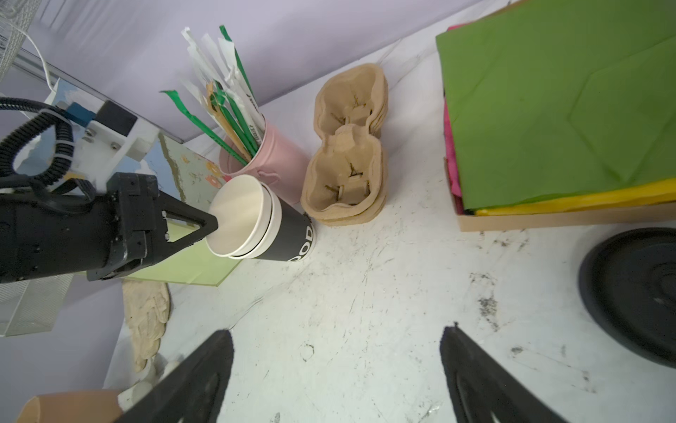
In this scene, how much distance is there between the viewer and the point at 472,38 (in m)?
0.26

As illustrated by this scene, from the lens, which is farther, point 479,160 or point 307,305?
point 307,305

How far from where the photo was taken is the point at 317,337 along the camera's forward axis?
303 millimetres

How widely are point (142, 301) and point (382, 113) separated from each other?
0.63 m

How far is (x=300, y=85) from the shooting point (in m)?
0.53

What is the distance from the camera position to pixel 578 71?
206mm

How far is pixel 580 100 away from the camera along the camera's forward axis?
0.20 m

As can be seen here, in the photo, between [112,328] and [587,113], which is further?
[112,328]

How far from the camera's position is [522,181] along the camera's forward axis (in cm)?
20.0

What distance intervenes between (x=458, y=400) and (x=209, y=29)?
0.57 metres

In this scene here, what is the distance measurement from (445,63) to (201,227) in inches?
12.76

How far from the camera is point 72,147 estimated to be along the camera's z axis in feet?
0.66

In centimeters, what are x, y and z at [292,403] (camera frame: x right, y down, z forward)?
(-5.1, 22.9, 29.2)

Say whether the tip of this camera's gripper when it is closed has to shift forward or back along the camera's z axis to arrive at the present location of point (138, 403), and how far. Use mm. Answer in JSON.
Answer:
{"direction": "back", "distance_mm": 33}

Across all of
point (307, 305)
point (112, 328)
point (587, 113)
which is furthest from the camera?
point (112, 328)

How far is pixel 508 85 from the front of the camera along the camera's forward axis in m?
0.23

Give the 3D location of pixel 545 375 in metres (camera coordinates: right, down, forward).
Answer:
(0.171, 0.129, 0.192)

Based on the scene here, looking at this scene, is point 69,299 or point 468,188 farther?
point 69,299

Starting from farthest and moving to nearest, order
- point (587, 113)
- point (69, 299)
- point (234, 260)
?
1. point (69, 299)
2. point (234, 260)
3. point (587, 113)

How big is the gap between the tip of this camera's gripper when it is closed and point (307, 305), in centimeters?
24.5

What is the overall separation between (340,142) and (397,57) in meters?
0.19

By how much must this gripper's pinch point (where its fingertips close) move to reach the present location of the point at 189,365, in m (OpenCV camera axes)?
(-0.044, -0.004, -0.021)

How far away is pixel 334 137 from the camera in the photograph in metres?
0.32

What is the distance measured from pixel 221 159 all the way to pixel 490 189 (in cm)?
33.3

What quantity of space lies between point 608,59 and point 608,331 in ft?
0.67

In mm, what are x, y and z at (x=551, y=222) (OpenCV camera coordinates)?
(189, 15, 207)

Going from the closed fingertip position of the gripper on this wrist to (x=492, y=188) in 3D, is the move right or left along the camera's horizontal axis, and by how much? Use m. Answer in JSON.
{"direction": "right", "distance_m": 0.141}
